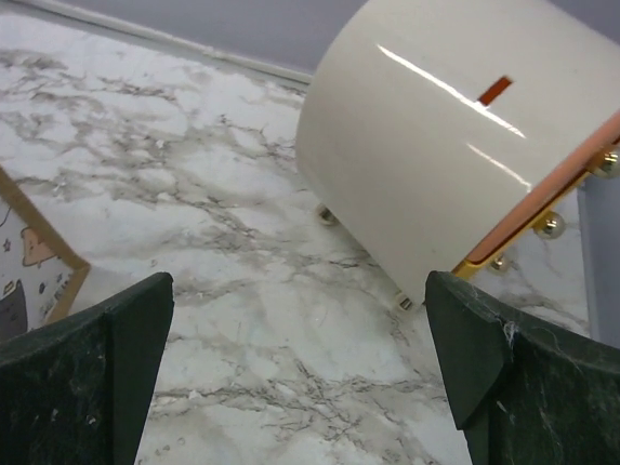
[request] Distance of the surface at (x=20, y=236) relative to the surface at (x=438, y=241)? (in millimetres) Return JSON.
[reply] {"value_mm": 303}
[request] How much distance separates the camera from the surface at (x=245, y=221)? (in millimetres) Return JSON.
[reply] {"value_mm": 459}
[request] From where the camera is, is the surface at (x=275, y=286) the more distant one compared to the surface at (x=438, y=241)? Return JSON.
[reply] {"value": true}
